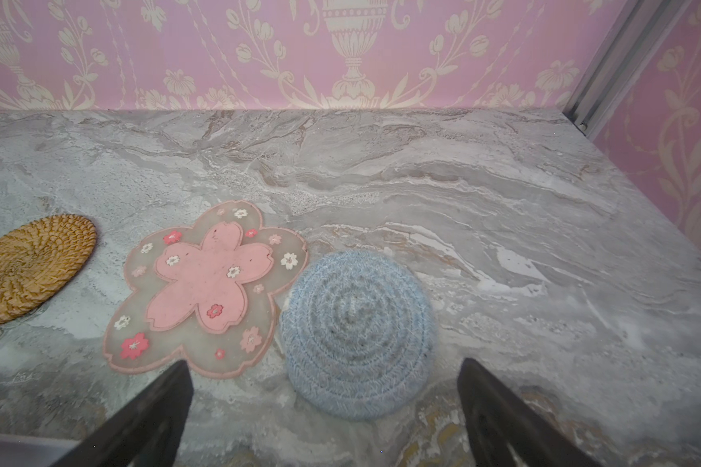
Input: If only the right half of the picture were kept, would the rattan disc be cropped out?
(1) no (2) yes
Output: 2
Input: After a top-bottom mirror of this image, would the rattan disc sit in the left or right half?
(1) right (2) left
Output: 2
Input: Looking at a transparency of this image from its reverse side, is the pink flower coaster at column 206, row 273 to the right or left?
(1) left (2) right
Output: 2
